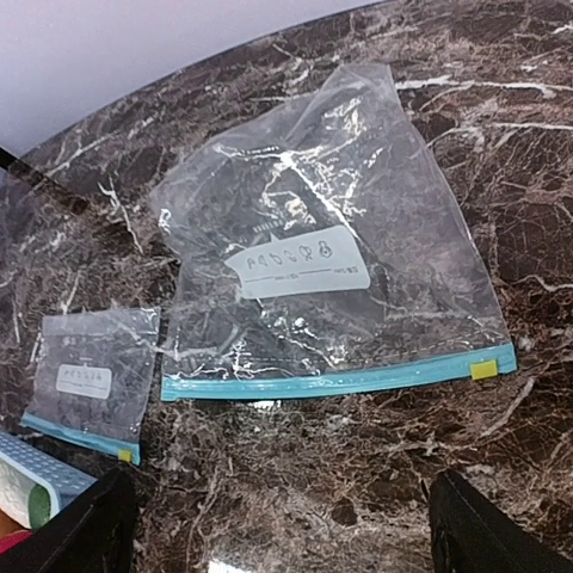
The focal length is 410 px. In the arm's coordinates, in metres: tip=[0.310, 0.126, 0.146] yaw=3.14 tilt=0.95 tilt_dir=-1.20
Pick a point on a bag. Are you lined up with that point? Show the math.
Bag: pixel (333, 277)
Spot straight below the gripper: (397, 470)
Offset right in the picture ≈ -0.015 m
Offset up in the picture ≈ 0.100 m
Picture right, in the arm's axes = (cos(yaw), sin(yaw)) = (cos(3.14), sin(3.14)) = (-1.000, 0.002)
Picture up, in the arm's axes = (-sin(yaw), cos(yaw)) = (-0.002, -1.000)
Move = offset right * picture right + offset up * picture up = -0.015 * (-1.000, 0.002) + 0.100 * (-0.002, -1.000) = (0.015, -0.100) m
Goal = tip + move = (0.310, 0.126) + (0.015, -0.100) = (0.325, 0.026) m
Length of the move = sqrt(0.015^2 + (-0.100)^2) = 0.101 m
Lined up (within 0.02 m)? 0.101 >= 0.02, so no
